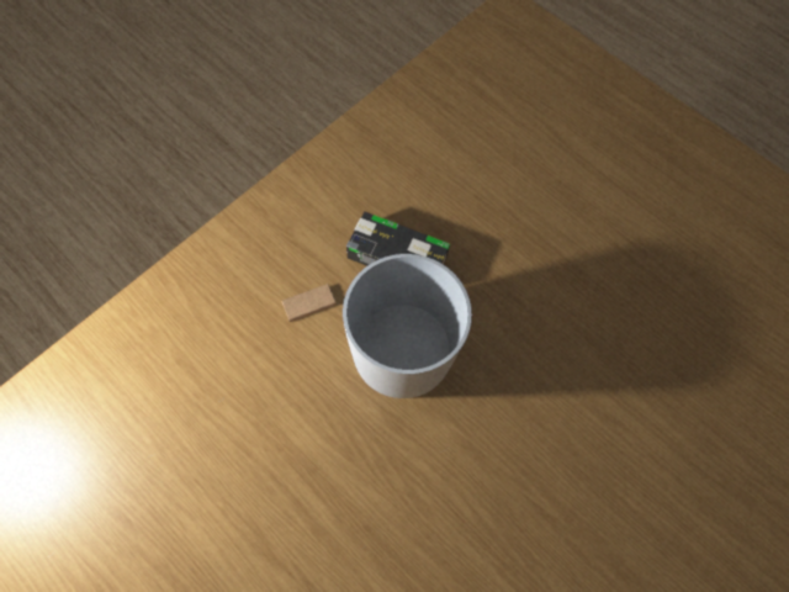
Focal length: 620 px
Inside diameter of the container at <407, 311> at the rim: 10.3 centimeters
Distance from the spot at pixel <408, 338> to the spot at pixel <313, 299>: 10.5 centimeters
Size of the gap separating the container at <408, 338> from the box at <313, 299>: 3.3 centimeters
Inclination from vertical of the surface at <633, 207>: 90°
